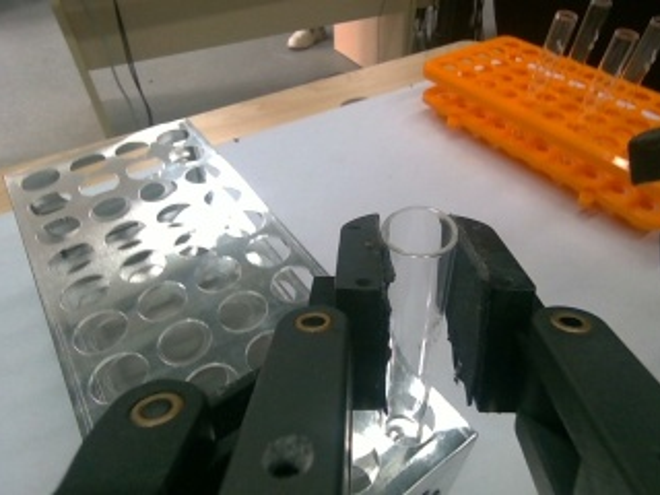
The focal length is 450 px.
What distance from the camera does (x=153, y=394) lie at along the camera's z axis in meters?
0.065

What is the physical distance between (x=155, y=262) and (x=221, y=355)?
0.059 m

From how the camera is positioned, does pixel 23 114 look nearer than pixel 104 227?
No

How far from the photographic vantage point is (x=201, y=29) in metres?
1.423

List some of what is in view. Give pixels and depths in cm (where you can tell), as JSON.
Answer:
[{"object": "orange rack", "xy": [570, 124], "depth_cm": 32.0}, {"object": "clear glass tube", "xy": [415, 310]}]

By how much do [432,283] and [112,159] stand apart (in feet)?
0.728

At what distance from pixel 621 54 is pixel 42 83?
2422 mm

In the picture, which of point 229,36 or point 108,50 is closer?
point 108,50

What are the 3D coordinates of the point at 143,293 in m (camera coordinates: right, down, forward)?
(-0.074, 0.019, 0.185)

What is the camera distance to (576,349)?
6.4 centimetres

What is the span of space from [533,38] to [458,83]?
1120 mm

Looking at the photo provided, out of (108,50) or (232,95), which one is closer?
(108,50)

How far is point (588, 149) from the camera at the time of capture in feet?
0.978

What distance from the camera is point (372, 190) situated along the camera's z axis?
34.7 centimetres

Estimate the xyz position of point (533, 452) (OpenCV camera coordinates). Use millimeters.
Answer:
(34, 35, 73)

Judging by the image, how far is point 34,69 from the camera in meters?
2.225

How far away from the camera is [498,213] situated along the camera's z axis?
322 millimetres

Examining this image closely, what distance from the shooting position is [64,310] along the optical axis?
0.598ft
